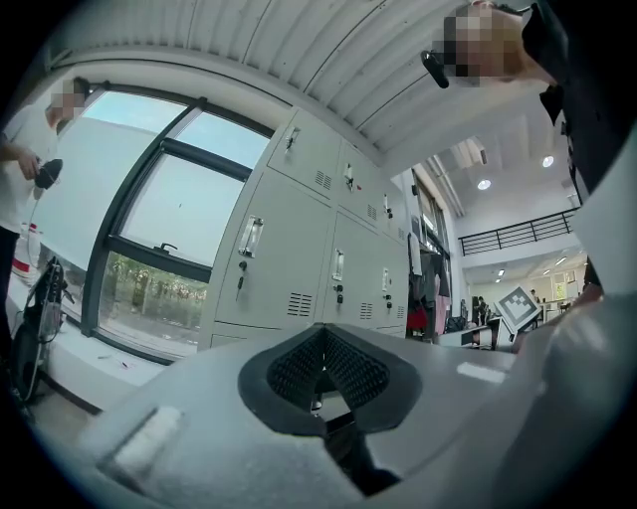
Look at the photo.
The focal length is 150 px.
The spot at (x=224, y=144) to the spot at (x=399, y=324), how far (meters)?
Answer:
It's about 1.876 m.
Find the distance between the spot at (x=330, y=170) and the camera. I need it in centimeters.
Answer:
That's 57.2 cm.
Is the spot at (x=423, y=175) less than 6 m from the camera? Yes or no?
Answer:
yes
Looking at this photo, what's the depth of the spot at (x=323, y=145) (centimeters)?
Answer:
Around 58.1 cm.
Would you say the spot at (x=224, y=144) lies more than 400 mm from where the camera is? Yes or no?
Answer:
yes
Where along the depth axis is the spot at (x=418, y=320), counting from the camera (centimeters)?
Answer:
Roughly 107.0 cm from the viewpoint.
